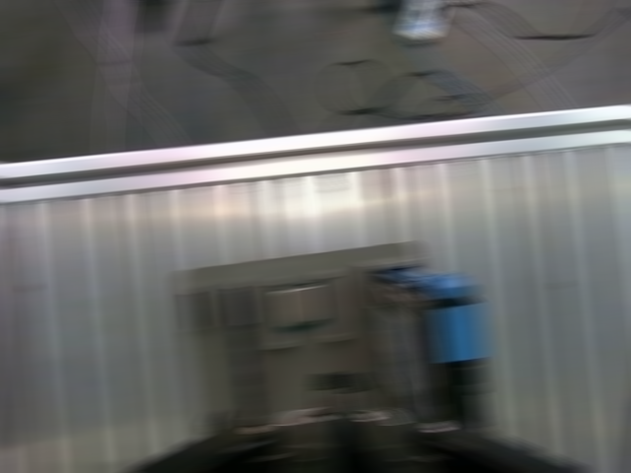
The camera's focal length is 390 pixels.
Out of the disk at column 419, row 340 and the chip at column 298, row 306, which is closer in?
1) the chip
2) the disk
2
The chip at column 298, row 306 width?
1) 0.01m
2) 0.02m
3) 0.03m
3
